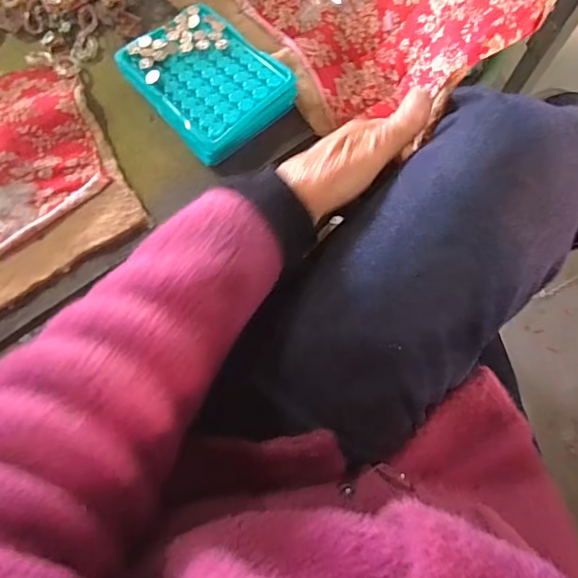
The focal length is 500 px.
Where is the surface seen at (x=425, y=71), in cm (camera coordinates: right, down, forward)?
(10.7, -17.2, 36.7)

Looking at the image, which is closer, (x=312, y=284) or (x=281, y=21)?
(x=312, y=284)

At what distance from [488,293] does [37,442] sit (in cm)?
24.4

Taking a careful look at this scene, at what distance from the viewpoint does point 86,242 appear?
0.370 metres

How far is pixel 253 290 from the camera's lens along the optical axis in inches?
12.31

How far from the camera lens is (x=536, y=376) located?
3.450 feet

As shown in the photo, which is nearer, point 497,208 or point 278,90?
point 497,208

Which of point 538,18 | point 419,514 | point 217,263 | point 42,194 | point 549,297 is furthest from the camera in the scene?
point 549,297

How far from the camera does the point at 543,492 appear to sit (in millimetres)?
430

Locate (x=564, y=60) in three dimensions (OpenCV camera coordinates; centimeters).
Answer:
(75.5, -62.7, 127.3)

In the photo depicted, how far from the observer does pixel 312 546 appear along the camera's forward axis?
0.862ft

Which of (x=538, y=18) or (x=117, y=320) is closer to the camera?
(x=117, y=320)

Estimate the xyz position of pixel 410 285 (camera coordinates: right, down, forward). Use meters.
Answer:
(0.072, -0.005, 0.300)

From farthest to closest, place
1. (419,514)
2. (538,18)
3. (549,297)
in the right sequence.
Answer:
(549,297) → (538,18) → (419,514)

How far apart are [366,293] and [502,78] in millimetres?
961

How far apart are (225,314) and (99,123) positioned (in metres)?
0.216

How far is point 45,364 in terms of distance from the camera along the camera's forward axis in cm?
25.1

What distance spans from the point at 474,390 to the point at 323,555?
0.557 ft

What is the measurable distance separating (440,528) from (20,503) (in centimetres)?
18.1

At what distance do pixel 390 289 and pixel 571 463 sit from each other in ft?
2.972

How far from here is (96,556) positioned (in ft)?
0.801

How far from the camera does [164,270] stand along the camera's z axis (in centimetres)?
28.1

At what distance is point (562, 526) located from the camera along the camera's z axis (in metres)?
0.434
